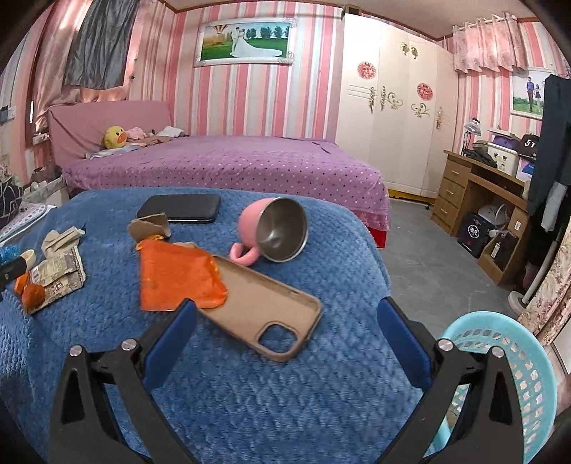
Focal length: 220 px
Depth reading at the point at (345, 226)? 35 cm
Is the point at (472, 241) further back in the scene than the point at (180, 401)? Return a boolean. true
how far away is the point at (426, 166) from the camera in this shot 218 cm
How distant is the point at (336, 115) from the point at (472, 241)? 184 cm
